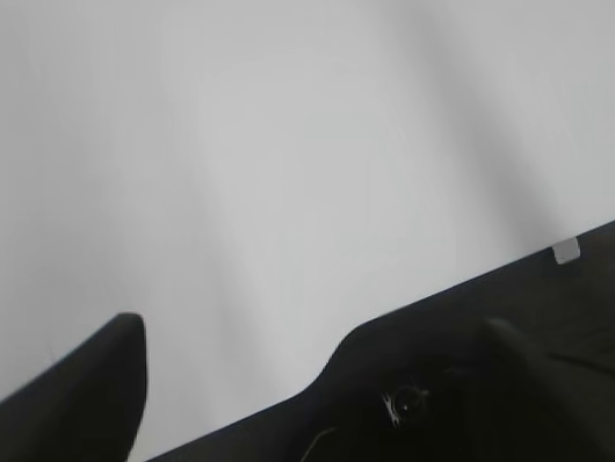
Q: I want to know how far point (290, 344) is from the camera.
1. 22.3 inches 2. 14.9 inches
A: 2
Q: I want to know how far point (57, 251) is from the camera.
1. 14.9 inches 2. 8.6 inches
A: 1
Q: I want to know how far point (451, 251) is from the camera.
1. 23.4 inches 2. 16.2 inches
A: 2
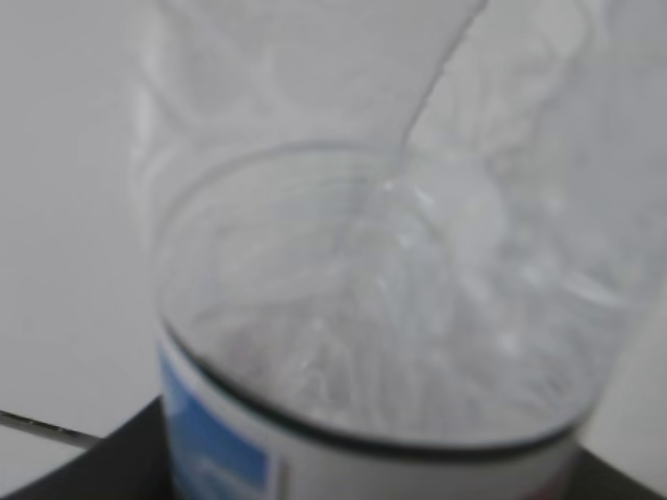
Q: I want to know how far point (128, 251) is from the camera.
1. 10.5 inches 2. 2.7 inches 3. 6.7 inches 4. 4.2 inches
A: 1
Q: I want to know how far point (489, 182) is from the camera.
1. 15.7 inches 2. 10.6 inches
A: 2
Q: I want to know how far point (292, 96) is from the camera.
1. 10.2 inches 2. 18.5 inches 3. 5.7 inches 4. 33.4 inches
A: 1
